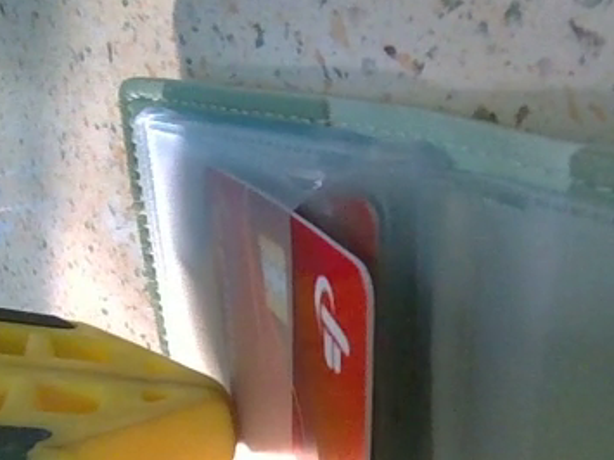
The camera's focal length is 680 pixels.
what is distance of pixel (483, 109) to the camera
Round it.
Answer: 3 in
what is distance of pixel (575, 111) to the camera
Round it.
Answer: 3 in
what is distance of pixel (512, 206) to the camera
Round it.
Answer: 3 in
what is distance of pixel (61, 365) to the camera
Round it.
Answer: 5 in
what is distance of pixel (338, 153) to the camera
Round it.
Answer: 4 in
